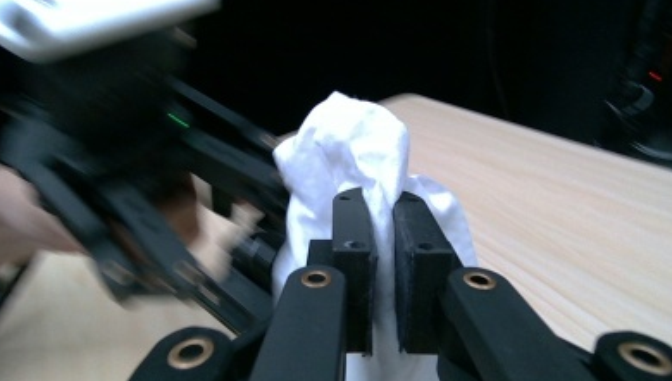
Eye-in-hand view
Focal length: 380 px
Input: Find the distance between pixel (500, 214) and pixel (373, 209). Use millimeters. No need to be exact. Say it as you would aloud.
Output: two hundred ninety-four millimetres
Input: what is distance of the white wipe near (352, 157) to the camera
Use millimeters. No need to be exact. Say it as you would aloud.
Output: one hundred six millimetres
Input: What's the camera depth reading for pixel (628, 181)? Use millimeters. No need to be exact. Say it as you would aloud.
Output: three hundred seventy-four millimetres
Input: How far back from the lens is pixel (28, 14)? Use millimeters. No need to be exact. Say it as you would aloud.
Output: ninety-five millimetres
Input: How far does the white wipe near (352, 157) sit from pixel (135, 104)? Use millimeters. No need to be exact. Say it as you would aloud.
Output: eighty-nine millimetres
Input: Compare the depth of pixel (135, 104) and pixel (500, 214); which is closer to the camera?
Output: pixel (135, 104)
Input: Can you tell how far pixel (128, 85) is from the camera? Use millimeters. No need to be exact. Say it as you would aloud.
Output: one hundred twenty-six millimetres
